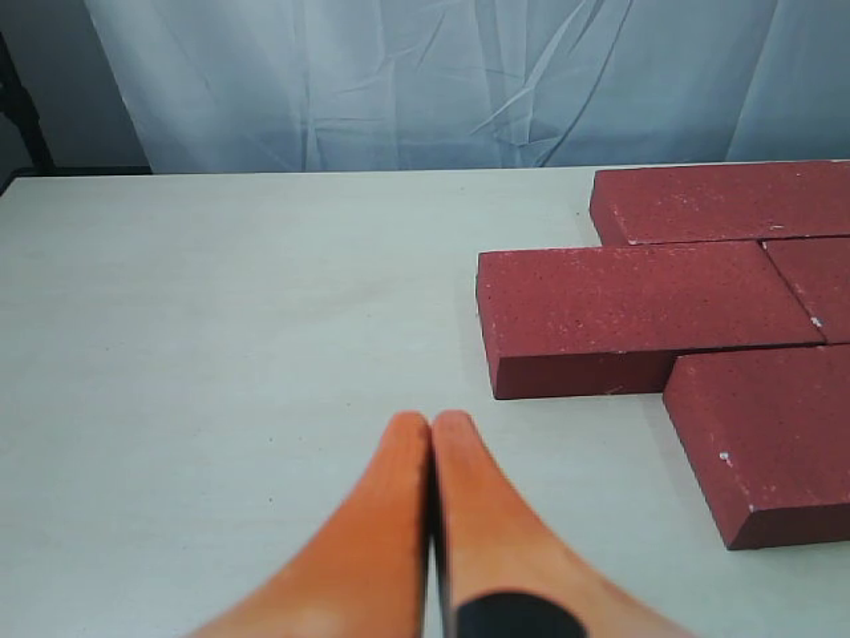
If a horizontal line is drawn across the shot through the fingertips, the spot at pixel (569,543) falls below it.
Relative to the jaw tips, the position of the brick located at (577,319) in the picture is higher.
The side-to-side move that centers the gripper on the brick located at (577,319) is 114 millimetres right.
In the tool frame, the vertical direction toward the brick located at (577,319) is down.
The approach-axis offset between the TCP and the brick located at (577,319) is 352 millimetres.
